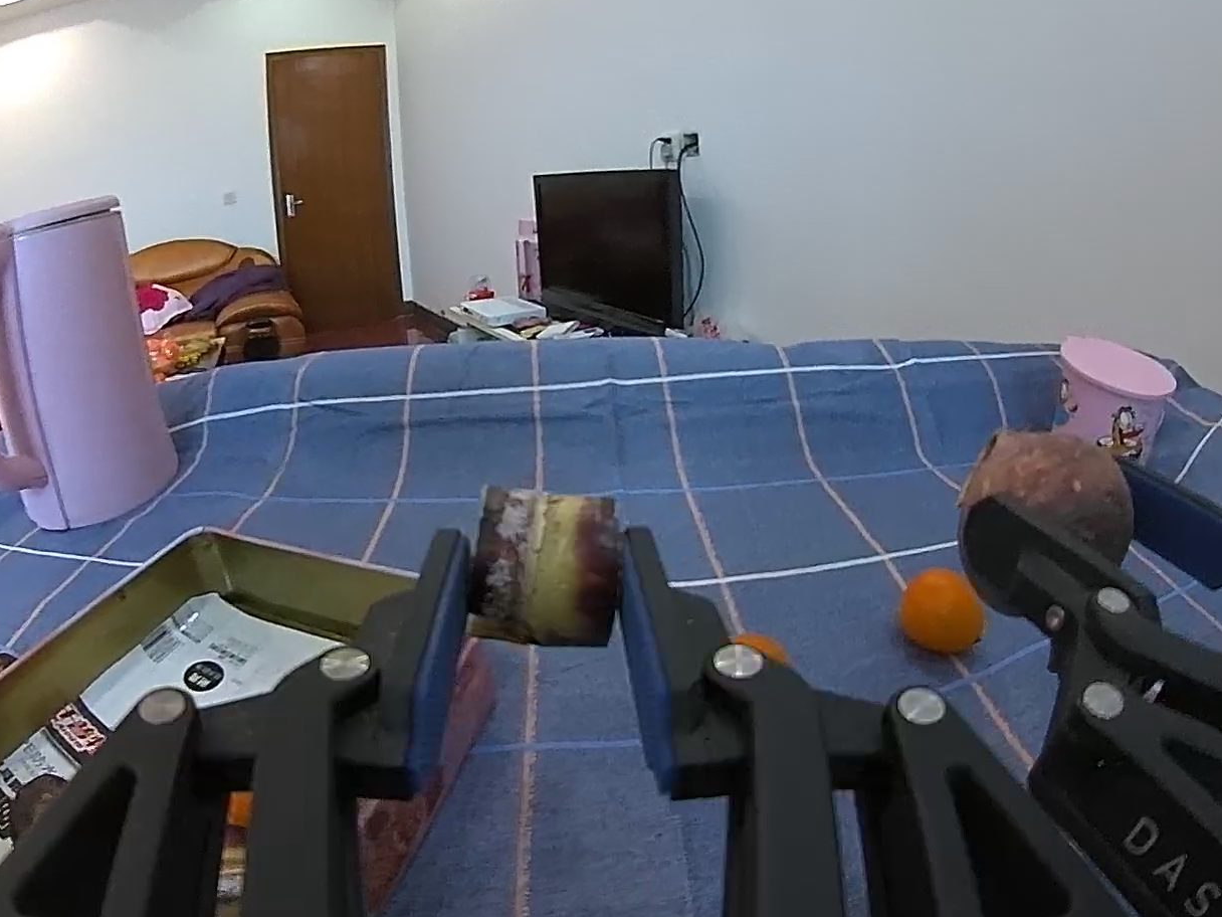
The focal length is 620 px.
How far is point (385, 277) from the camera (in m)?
4.35
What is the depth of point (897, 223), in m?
1.11
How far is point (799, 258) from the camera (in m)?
1.39
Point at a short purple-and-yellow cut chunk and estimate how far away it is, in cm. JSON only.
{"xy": [545, 581], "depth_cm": 11.1}
